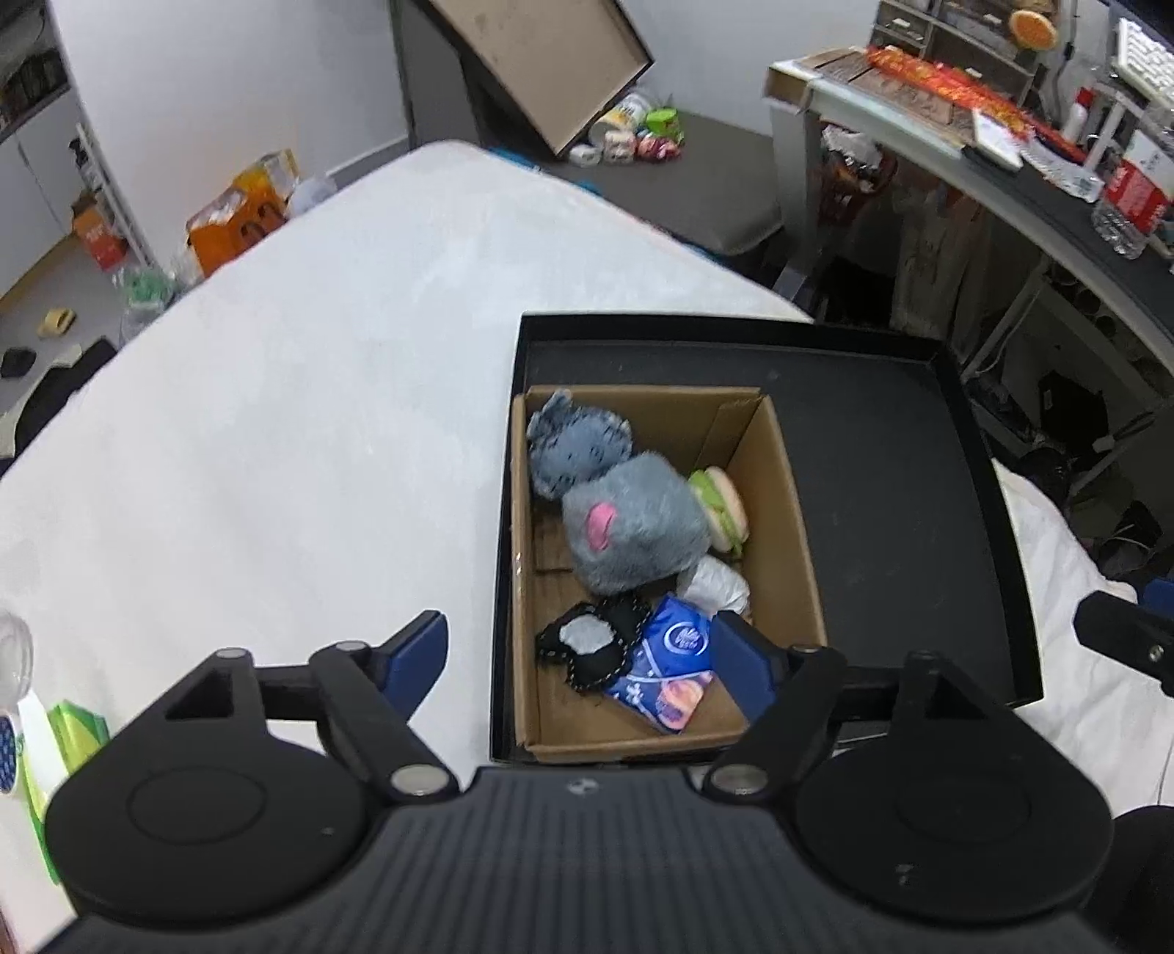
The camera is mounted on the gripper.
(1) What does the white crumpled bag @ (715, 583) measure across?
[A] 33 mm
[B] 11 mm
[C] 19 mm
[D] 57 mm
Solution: A
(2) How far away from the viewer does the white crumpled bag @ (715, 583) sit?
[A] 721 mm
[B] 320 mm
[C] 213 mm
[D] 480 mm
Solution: B
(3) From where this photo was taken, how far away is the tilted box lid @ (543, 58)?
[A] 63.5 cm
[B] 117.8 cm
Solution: A
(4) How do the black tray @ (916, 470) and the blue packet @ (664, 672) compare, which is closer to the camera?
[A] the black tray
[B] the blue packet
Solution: B
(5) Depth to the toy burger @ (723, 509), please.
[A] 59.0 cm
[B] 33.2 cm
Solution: B
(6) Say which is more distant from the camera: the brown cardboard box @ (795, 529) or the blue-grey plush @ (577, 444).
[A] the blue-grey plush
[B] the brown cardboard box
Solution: A
